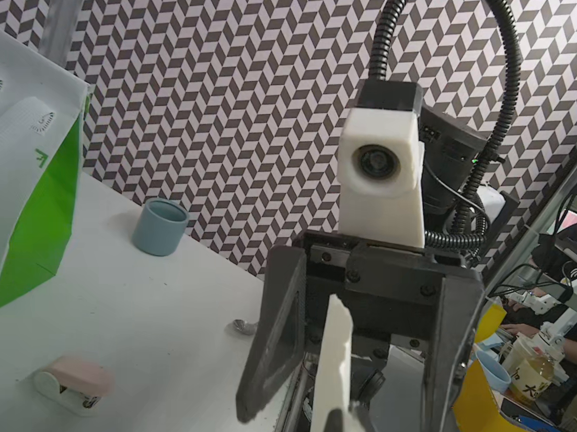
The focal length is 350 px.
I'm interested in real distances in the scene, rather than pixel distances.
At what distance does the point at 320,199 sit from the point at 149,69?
0.429 m

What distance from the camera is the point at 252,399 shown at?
0.141 m

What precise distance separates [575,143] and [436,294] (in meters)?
0.672

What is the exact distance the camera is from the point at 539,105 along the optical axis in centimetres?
61.3

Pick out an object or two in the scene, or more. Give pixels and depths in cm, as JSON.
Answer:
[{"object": "stapler", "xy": [75, 384], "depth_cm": 38.2}]

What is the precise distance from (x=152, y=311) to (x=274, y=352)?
426mm

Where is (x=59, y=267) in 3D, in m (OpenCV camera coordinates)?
(-0.309, 0.068, 0.523)

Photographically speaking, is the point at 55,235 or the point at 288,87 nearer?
the point at 55,235

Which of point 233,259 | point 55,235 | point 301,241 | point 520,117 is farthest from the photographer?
point 233,259

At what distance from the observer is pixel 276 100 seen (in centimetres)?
71.9

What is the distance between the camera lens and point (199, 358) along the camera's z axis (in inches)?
19.80

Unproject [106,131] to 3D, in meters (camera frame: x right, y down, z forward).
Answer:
(-0.386, -0.170, 0.816)

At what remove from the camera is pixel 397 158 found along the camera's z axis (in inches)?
5.94

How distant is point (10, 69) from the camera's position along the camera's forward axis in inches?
15.30

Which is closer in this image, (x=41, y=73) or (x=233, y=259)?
(x=41, y=73)

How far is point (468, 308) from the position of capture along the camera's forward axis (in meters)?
0.149

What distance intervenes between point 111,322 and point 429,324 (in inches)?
17.13

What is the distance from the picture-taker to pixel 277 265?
7.10 inches
